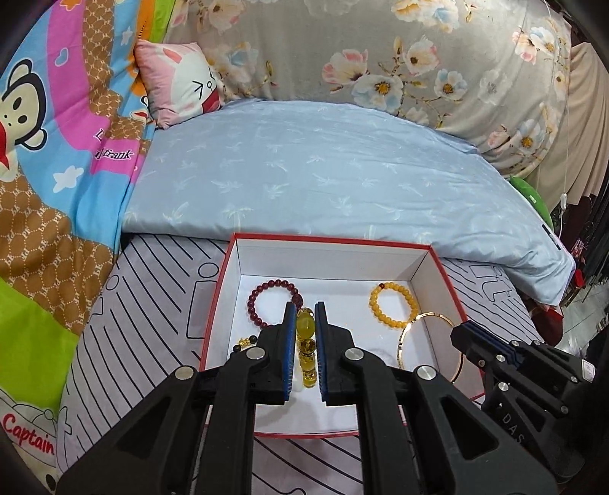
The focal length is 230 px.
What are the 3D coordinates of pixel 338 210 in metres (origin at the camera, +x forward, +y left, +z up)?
(0.336, -0.049, 0.053)

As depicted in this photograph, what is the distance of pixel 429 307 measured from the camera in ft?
0.800

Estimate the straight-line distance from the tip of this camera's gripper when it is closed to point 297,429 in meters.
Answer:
0.124

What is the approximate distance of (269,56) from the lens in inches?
27.51

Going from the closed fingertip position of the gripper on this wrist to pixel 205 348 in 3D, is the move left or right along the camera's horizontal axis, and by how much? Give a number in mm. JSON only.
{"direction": "left", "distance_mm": 71}

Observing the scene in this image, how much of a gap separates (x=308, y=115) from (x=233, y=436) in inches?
34.40

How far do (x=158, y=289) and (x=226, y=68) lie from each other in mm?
947

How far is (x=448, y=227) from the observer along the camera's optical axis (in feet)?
1.132

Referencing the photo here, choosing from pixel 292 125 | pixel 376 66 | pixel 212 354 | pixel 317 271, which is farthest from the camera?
pixel 376 66

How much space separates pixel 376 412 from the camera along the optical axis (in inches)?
1.85

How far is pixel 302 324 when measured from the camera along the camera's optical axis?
0.413 ft

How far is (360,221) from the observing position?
0.323 meters

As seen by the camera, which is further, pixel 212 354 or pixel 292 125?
pixel 292 125

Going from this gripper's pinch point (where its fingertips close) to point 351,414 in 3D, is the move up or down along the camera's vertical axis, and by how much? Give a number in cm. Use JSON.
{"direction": "down", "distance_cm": 11.6}

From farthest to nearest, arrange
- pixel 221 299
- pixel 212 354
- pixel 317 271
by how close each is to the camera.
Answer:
1. pixel 317 271
2. pixel 221 299
3. pixel 212 354

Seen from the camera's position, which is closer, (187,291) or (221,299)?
(221,299)

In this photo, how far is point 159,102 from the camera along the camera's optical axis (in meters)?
0.529

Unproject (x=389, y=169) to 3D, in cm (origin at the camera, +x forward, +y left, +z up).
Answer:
(48.5, -19.1, 17.6)

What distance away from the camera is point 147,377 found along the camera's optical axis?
164 millimetres

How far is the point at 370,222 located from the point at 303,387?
233 millimetres

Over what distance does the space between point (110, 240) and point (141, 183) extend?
133 mm

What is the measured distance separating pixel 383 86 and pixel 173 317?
3.498ft

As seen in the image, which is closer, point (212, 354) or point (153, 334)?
point (212, 354)

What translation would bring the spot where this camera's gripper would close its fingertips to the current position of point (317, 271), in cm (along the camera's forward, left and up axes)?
(14.3, -1.5, 0.6)

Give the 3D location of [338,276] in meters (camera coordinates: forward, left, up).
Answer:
(0.281, -0.041, -0.035)

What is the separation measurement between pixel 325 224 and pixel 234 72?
887mm

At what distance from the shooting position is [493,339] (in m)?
0.113
